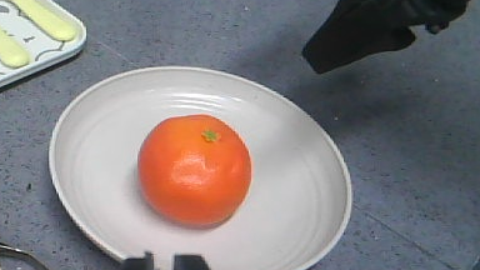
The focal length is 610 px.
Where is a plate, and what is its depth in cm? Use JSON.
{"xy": [293, 215], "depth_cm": 41.1}
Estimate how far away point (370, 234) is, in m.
0.412
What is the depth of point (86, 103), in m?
0.435
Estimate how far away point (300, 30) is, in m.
0.591
